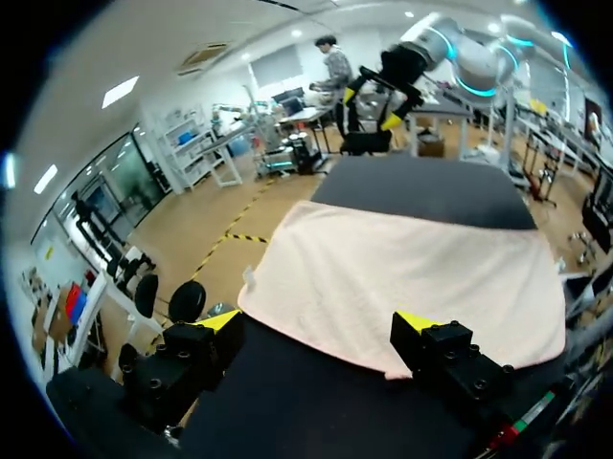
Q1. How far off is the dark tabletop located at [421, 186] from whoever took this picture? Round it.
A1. 51cm

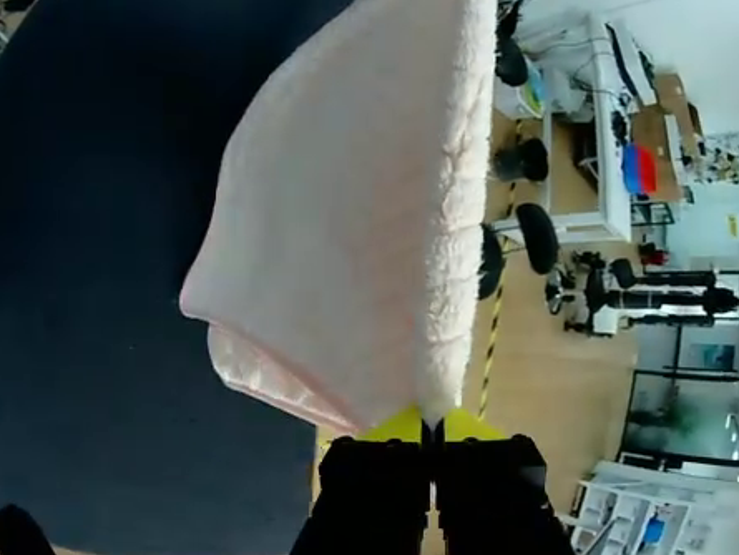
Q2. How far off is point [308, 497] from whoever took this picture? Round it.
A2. 48cm

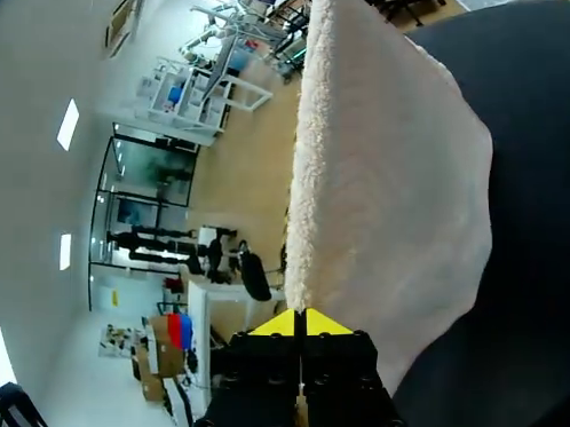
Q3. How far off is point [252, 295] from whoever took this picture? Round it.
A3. 117cm

